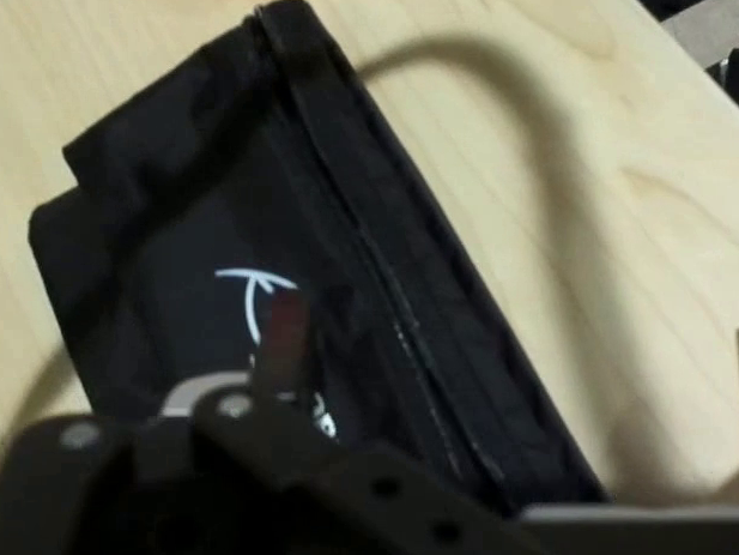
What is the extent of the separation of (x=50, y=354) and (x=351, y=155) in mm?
115

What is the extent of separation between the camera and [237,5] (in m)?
0.263

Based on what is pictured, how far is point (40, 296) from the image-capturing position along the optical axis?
264 millimetres

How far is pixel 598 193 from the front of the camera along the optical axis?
204mm

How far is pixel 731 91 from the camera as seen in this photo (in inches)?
15.17

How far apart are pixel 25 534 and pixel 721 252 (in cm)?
15.2

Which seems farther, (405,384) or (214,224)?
(214,224)

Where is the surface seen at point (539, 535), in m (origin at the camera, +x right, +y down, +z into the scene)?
(0.018, 0.028, 0.096)

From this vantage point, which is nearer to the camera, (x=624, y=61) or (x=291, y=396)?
(x=291, y=396)

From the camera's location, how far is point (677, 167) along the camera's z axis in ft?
0.651

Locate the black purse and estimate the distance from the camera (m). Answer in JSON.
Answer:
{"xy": [351, 282], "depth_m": 0.194}

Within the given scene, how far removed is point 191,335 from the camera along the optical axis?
21.3cm

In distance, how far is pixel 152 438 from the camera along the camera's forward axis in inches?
4.66

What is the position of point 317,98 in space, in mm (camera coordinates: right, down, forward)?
(-12, -43, 210)

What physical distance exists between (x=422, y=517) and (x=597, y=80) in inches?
5.94

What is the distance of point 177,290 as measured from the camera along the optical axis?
21.8cm

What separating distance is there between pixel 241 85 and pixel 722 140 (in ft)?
0.382

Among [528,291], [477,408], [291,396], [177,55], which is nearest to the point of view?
[291,396]
